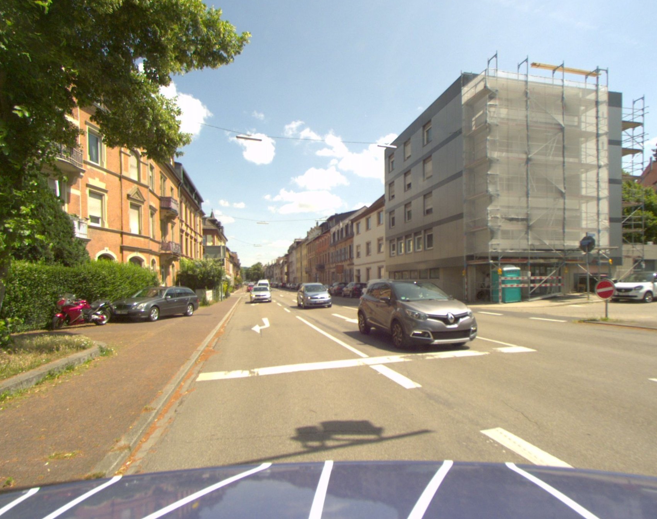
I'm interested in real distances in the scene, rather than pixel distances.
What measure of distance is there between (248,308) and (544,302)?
18743 mm

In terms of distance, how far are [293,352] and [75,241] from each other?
37.8ft

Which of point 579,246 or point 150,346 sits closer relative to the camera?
point 150,346

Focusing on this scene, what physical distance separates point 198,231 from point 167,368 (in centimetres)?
3932

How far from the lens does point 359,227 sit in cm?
4729

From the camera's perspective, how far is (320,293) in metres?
21.6

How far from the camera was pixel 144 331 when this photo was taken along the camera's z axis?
12110 millimetres

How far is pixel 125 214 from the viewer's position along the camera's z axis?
70.9 feet

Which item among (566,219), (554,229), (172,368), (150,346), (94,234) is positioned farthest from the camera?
(566,219)

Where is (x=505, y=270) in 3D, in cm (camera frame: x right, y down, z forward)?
(1035, 72, 2059)

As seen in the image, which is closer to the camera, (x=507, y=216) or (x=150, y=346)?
(x=150, y=346)

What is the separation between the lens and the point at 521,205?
22.0 m

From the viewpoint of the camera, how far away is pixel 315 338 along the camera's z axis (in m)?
10.4

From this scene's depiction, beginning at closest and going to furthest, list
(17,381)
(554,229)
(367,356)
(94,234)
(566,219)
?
(17,381) < (367,356) < (94,234) < (554,229) < (566,219)

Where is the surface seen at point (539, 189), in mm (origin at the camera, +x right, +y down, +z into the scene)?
(12533, -4122, 21309)

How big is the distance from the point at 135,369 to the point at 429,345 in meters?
6.09

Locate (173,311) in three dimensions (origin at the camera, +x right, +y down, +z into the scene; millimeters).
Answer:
(-6952, 2346, 15726)

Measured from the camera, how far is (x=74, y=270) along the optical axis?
13063 millimetres

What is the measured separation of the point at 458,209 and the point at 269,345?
18.2 metres

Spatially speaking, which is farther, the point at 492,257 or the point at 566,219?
the point at 566,219

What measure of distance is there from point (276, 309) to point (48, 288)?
12.6m

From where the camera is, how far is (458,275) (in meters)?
25.6

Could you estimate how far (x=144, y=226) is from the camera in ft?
76.5
